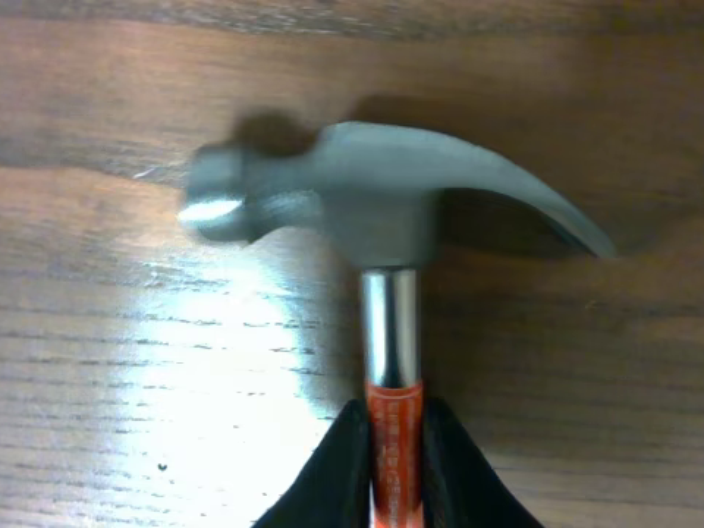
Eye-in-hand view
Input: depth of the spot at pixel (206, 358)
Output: 0.099 m.
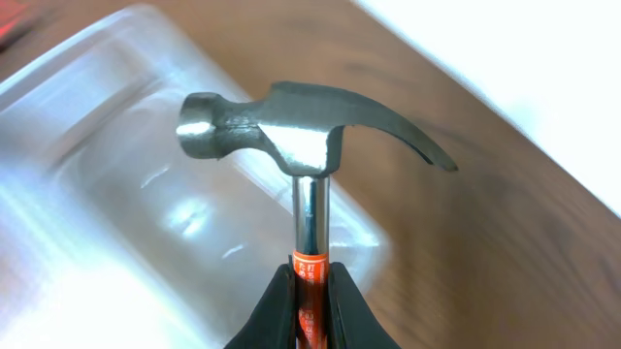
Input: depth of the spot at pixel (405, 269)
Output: 0.355 m.
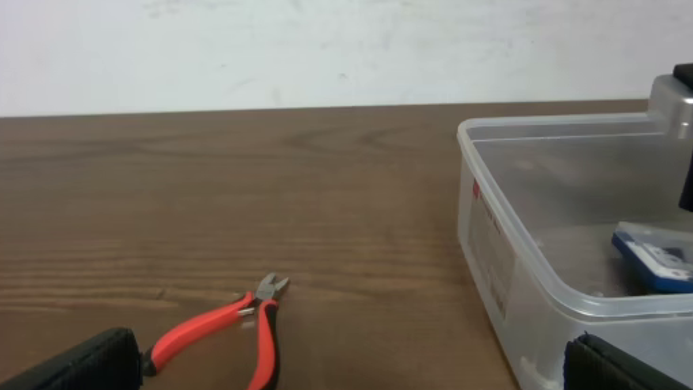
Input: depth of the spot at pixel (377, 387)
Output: 0.257 m.
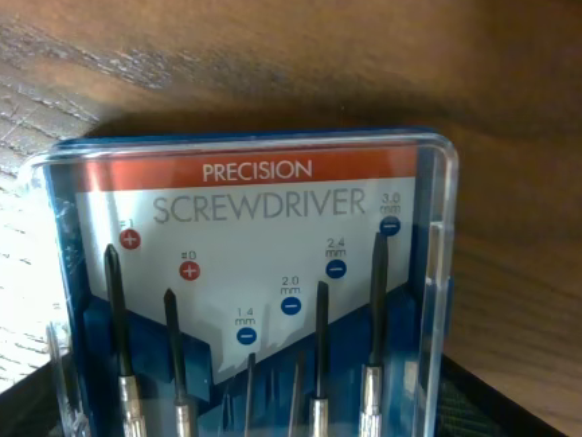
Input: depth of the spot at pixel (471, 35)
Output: 0.083 m.
